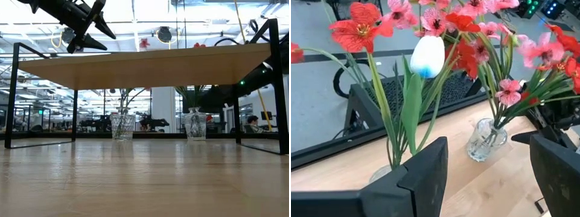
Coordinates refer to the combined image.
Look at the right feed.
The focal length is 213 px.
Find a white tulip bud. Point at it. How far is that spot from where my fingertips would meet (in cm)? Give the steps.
Where the fingertips would meet: pixel (487, 141), depth: about 11.0 cm
White tulip bud: pixel (428, 56), depth: about 22.2 cm
Ahead = object depth - fingertip depth = 22.2 - 11.0 = 11.2 cm
Right of the fingertips: about -5.1 cm
Down from the fingertips: about -7.0 cm
Distance = sqrt(ahead^2 + right^2 + down^2) = sqrt(11.2^2 + (-5.1)^2 + (-7.0)^2) = 14.2 cm
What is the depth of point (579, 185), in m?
0.066
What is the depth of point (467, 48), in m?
0.270
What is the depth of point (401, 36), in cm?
210.6
